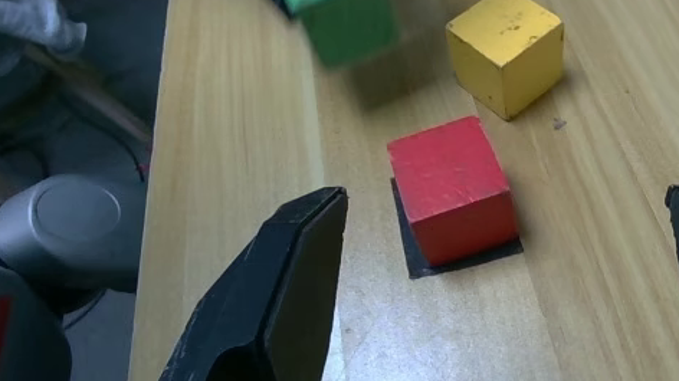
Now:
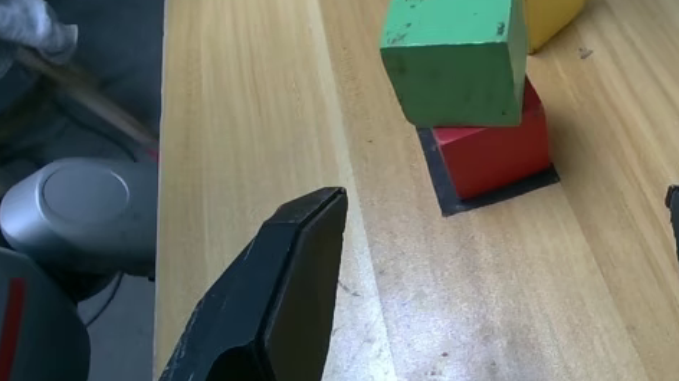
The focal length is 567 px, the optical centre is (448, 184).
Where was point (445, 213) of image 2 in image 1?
[412, 276]
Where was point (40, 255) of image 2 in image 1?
[29, 271]
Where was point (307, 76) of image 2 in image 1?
[293, 126]
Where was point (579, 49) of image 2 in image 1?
[553, 119]
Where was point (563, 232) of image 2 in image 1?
[521, 303]
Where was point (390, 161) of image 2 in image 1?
[365, 219]
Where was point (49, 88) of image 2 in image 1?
[55, 83]
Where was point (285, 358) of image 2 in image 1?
on the gripper
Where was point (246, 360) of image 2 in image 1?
on the gripper
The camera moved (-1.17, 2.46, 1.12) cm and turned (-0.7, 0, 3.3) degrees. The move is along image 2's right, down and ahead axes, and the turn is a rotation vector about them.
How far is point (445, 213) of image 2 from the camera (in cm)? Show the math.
Same point in image 1: (412, 276)
Lens distortion: small
Corrected for the turn = (412, 276) rotated by (0.7, 0, -3.3) degrees = (417, 271)
Disparity in y = 271 − 213 = 58 px
Pixels from centre = 271 − 184 = 87 px
Depth = (focal length × move down − pixels from centre × move ahead) / disparity = (567 × 2.46 − 87 × 1.12) / 58 = (1394.82 − 97.44) / 58 = 1297.38 / 58 = 22.4 cm
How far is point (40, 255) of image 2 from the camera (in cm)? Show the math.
Same point in image 1: (29, 271)
Lens distortion: too large to triangulate
Depth ≈ 40.4 cm
